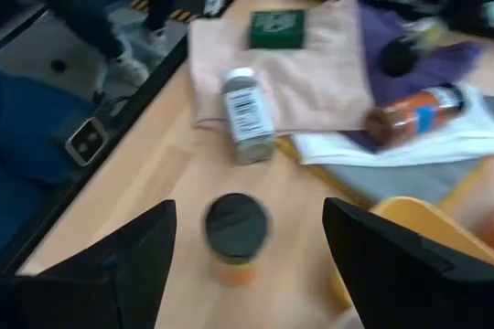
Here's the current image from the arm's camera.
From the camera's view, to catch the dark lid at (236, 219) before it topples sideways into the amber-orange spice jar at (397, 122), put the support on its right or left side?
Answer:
Right
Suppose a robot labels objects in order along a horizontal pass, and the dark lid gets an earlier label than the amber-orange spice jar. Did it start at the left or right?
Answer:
Left
